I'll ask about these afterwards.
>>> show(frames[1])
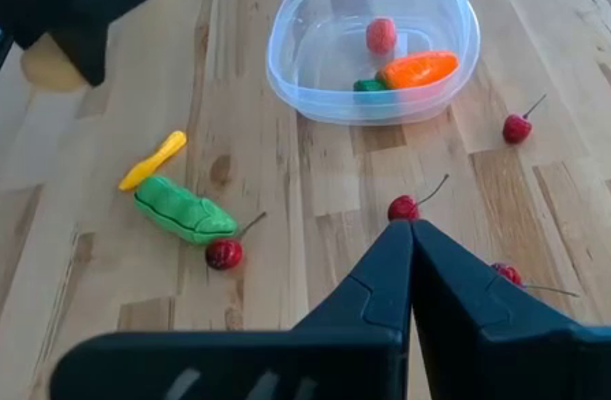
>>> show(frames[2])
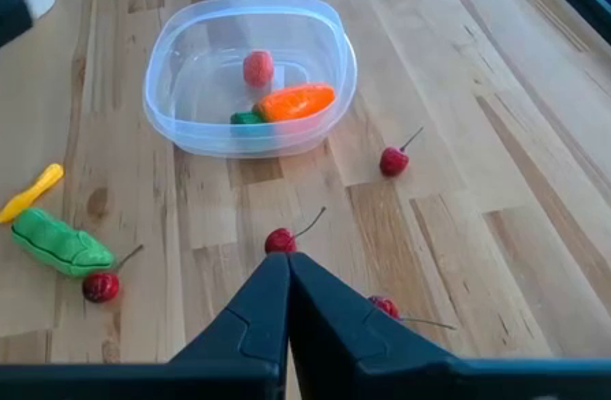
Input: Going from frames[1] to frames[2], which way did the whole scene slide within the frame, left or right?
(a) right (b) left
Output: b
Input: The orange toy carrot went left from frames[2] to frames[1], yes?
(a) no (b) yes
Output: a
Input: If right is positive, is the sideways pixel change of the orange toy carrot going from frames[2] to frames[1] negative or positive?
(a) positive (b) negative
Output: a
